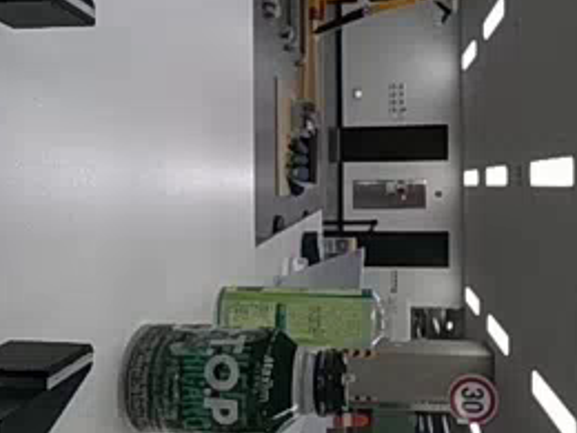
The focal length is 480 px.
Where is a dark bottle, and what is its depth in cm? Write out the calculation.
Location: (218, 380)
Opposite edges: (123, 377), (344, 387)
Apparent span = √((344 − 123)² + (387 − 377)²) = 221 px
Physical span ≈ 13.3 cm
Distance from the camera = focal length × physical span / apparent span = 480 × 13.3 / 221 = 28.9 cm
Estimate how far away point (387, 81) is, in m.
11.323
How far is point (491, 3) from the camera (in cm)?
827.9
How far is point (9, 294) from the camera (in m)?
0.218
